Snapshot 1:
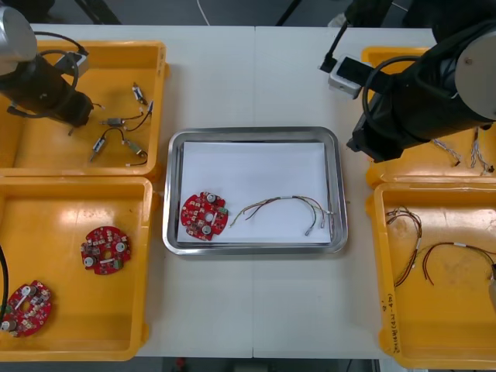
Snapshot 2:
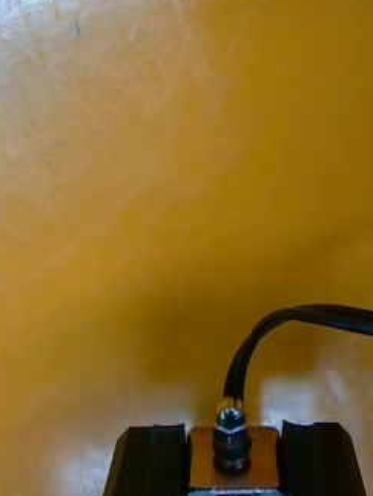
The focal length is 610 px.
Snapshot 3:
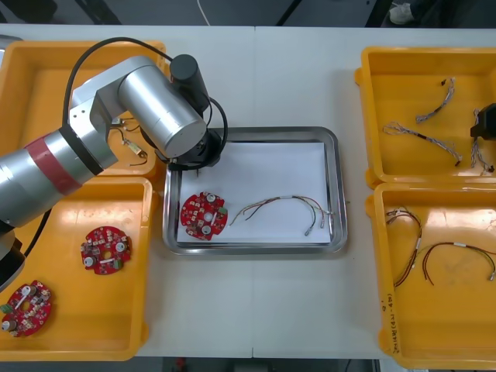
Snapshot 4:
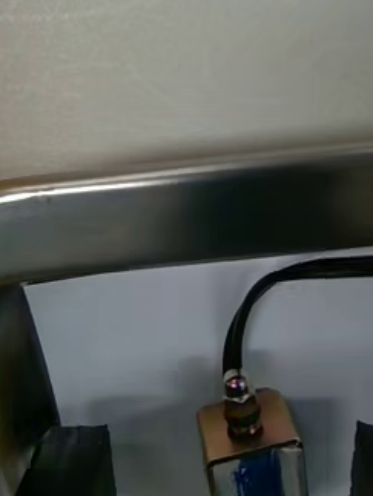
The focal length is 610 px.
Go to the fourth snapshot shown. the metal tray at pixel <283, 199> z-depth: 69 mm
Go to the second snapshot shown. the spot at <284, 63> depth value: 95 mm
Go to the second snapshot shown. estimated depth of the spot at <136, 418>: 126 mm
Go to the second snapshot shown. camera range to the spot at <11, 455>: 131 mm
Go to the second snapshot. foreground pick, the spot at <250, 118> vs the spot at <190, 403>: The spot at <250, 118>
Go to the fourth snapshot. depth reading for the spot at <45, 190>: 70 mm
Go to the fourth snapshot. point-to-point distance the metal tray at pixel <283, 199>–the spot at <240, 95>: 31 mm
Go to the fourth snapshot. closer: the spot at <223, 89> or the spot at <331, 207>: The spot at <331, 207>
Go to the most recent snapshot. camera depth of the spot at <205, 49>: 92 mm
